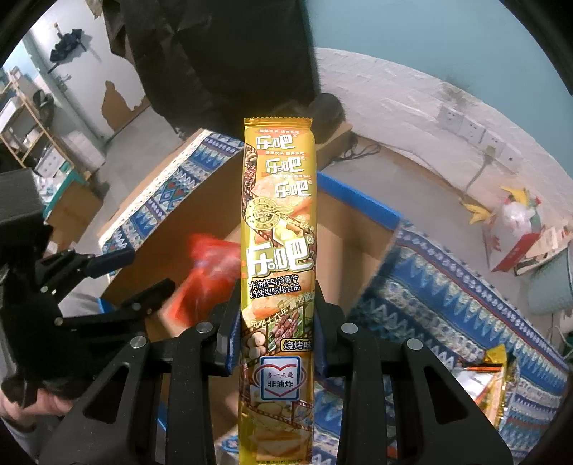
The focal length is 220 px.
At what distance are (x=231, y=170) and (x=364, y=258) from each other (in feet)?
0.716

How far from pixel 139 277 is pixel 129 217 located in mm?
248

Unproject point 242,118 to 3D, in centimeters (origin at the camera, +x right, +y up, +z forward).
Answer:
(-11.3, 37.4, 65.8)

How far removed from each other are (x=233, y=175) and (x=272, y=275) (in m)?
0.236

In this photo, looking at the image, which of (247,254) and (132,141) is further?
(132,141)

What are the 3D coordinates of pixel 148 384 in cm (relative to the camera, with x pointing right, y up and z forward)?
(-4.3, -5.1, 5.1)

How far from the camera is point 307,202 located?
10.6cm

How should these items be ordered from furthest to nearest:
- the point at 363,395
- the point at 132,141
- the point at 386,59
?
the point at 132,141
the point at 386,59
the point at 363,395

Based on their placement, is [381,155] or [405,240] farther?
[381,155]

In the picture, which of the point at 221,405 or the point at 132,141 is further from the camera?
the point at 132,141

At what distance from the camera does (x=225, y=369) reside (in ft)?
0.212

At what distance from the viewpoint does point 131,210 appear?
0.438 m

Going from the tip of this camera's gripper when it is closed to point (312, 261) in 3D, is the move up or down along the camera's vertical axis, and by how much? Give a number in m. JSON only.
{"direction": "up", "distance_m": 0.023}

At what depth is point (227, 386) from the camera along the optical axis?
0.765 ft

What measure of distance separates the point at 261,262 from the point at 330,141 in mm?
801

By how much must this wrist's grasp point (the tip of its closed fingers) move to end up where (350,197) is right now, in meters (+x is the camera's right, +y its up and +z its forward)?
(0.074, 0.072, 0.088)

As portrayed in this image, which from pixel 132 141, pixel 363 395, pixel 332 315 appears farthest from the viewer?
pixel 132 141

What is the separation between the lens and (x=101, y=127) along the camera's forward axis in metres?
1.551

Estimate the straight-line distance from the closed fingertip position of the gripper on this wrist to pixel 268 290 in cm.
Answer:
3.7

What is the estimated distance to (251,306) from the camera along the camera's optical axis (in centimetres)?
9.2

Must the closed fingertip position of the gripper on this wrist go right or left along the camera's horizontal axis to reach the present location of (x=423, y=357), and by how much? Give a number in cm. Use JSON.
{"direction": "right", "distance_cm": 4.9}

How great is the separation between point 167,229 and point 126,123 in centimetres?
241.5

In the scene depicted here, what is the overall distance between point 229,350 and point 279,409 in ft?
0.145

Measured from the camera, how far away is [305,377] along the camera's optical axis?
8.5 centimetres

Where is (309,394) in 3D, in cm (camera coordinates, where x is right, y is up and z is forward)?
(1.5, -7.7, 8.3)

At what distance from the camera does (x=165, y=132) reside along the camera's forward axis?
136.8cm

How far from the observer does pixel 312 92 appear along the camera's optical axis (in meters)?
0.778
